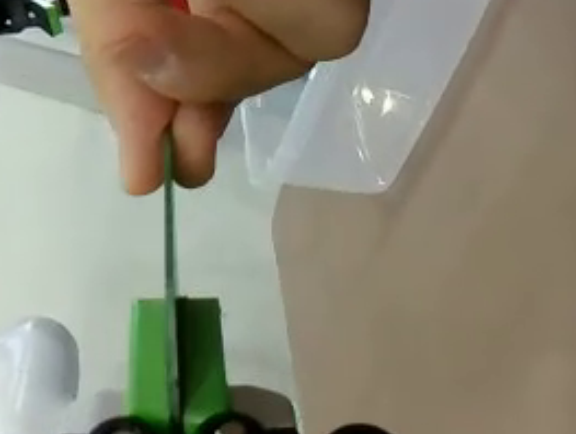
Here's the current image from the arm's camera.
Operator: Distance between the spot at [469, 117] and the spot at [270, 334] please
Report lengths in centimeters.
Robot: About 176.2 cm apart.
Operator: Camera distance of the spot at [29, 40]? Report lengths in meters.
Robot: Looks like 1.961 m.
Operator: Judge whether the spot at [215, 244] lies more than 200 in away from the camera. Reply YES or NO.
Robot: NO.
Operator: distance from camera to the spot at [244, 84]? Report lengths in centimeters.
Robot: I'd estimate 19.1 cm.
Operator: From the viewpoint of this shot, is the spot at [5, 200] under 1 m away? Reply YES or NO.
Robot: NO.
